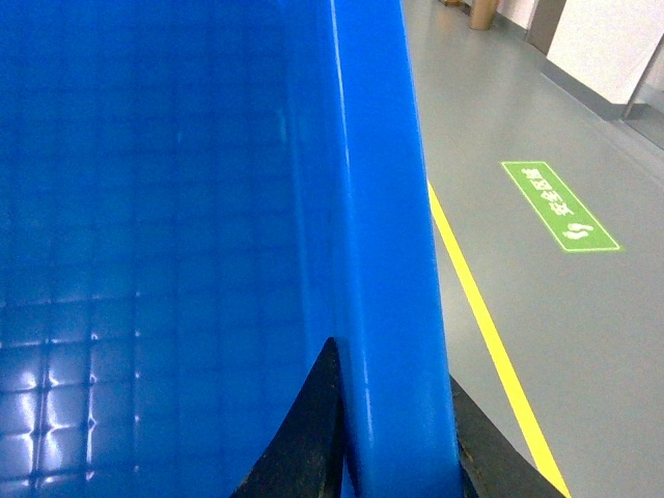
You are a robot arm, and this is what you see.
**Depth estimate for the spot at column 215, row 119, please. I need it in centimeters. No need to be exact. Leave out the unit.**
24

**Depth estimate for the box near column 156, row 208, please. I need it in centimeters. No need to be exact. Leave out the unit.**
23

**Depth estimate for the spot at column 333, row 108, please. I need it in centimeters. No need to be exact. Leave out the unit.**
8

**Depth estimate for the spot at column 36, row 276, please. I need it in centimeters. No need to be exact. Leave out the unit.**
21

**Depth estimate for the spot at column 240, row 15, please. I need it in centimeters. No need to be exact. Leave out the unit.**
26

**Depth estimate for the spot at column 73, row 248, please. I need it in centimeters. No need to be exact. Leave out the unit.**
22

